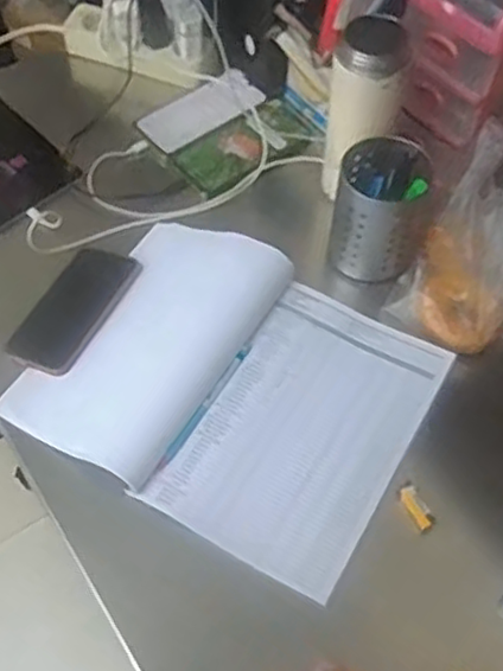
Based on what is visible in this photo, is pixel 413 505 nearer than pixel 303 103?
Yes

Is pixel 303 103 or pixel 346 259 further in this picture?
pixel 303 103

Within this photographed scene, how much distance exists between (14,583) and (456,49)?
3.641ft

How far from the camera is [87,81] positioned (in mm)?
1079

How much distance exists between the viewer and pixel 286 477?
0.698m

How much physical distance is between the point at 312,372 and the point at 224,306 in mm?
115

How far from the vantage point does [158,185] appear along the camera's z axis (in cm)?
91.0

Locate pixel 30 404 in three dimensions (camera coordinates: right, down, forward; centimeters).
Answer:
(-22.0, 7.0, 73.3)

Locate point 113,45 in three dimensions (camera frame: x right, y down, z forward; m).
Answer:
(-0.178, -0.369, 0.989)

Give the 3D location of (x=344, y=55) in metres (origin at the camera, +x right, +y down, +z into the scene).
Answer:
(0.092, -0.276, 0.772)

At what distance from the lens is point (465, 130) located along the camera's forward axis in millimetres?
859

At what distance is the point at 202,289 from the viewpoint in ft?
2.612

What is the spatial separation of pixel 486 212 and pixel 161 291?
1.101 ft

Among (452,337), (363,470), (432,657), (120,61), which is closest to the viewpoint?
(432,657)

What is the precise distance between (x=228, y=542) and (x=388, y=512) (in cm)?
15.7

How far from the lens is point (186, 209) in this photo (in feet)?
2.940

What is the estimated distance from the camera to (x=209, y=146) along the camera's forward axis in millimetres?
943

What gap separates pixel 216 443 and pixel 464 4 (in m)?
0.521

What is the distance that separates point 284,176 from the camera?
3.529 feet

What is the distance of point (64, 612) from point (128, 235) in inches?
30.20

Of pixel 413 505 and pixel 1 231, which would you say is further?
pixel 1 231

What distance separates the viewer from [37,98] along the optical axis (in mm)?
1076

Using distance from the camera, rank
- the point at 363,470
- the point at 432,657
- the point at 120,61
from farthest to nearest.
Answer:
the point at 120,61 → the point at 363,470 → the point at 432,657
